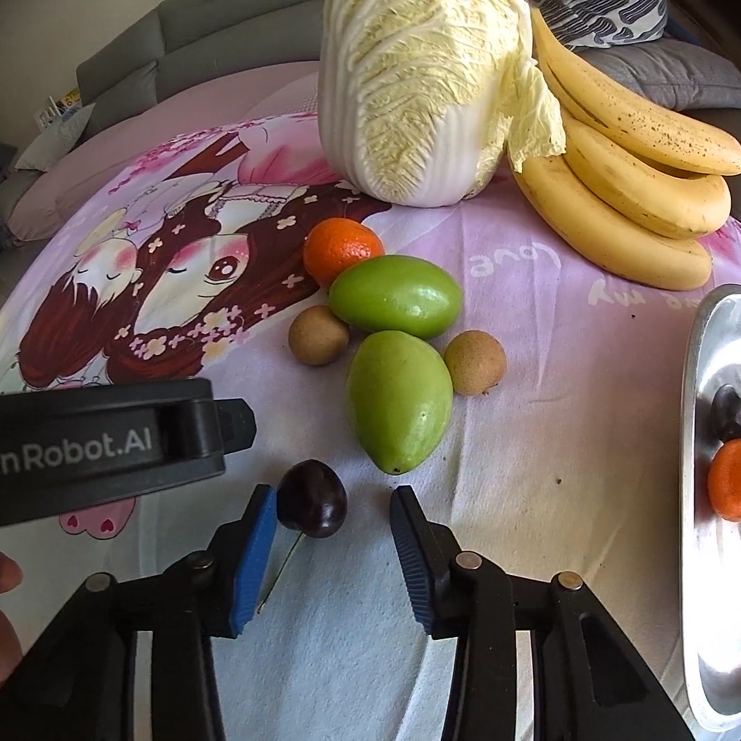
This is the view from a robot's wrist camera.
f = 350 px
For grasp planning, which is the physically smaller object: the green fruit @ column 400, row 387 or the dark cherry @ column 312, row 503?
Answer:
dark cherry
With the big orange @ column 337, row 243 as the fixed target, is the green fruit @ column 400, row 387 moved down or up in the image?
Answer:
up
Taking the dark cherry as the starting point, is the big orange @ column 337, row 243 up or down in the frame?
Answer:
up
